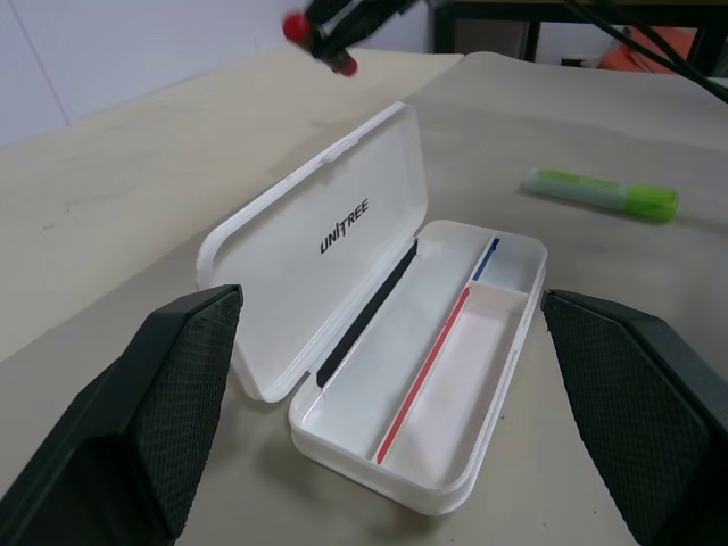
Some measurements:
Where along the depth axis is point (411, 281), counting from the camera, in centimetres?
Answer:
Roughly 28.6 cm.
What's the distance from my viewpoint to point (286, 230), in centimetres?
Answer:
The depth is 19.4 cm.
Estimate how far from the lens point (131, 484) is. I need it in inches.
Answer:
Somewhere near 2.4 in.
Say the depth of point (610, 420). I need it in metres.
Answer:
0.076 m, roughly.
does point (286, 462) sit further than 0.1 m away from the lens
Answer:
yes
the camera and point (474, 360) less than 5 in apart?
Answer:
no
